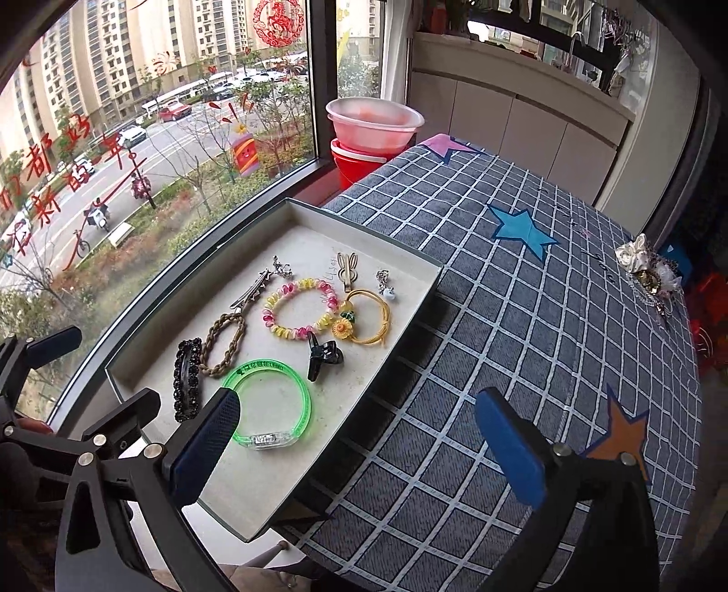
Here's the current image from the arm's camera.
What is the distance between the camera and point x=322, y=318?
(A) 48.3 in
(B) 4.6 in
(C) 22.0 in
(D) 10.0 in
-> D
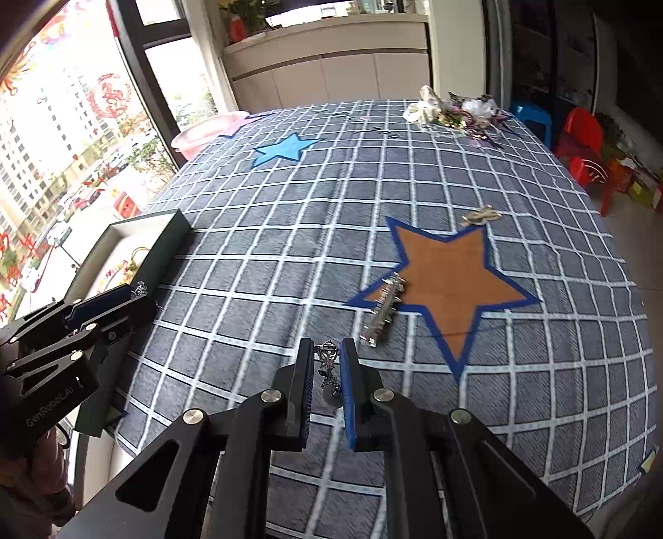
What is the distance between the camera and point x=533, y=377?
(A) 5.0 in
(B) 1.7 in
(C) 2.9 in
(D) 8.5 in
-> A
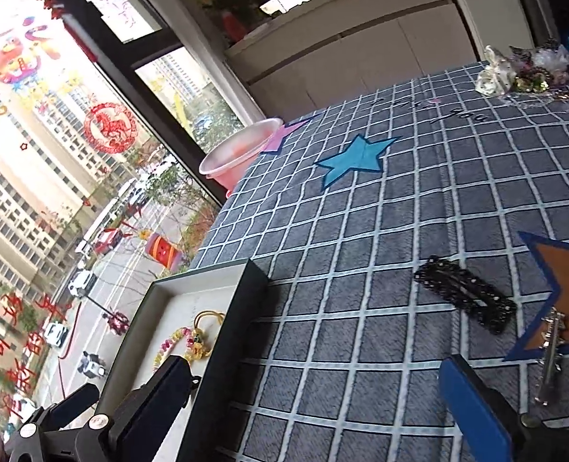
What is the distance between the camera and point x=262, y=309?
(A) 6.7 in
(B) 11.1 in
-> B
